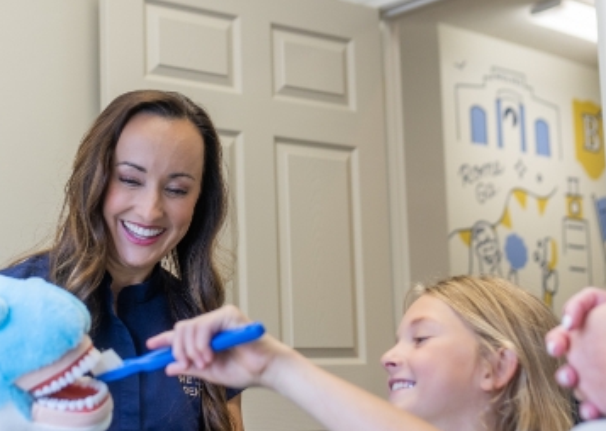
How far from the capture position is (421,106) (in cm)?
379

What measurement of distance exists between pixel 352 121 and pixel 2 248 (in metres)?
1.08

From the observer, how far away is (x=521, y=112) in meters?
4.43

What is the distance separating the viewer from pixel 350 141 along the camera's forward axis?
3.05 m

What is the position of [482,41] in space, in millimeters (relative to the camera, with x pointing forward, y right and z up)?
(4251, 700, 677)

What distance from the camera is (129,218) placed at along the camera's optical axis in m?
1.63

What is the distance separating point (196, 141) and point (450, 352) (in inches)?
23.4

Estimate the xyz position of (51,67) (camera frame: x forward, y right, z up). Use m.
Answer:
(2.62, -0.62, 0.36)

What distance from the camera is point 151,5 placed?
269 cm

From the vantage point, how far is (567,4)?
13.6 feet

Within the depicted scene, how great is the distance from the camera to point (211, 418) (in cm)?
159

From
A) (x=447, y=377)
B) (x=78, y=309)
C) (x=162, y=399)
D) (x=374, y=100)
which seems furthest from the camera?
(x=374, y=100)

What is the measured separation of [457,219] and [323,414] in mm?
2906

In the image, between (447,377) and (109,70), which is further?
(109,70)

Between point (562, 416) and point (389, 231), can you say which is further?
point (389, 231)

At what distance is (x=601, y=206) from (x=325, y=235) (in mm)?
2153

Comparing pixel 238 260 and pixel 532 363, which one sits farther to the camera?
pixel 238 260

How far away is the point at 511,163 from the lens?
169 inches

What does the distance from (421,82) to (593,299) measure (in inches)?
121

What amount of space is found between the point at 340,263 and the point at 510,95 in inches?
66.5

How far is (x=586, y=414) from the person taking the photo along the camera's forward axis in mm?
764

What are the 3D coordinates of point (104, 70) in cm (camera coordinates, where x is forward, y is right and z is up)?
(260, -48, 35)

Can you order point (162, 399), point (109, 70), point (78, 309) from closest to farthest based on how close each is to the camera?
point (78, 309) → point (162, 399) → point (109, 70)
